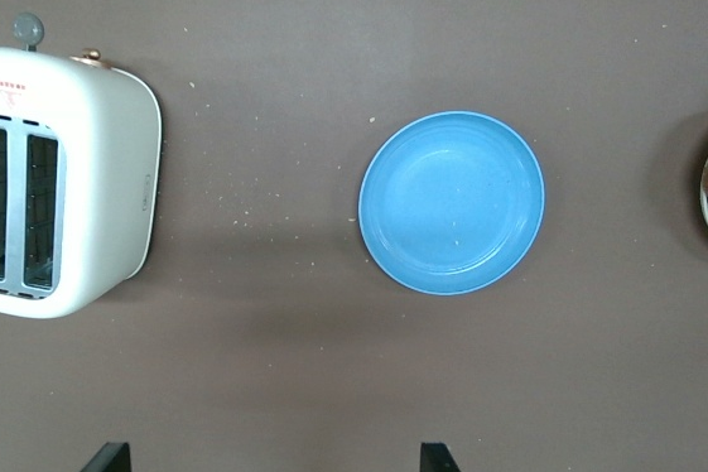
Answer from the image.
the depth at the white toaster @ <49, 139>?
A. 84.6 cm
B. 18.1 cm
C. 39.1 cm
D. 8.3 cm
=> C
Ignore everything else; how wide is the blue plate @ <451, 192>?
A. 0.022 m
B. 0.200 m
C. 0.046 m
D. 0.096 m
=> B
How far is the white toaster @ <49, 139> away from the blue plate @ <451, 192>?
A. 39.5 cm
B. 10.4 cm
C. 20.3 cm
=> A
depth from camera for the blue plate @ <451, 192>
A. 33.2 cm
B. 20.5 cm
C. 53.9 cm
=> C
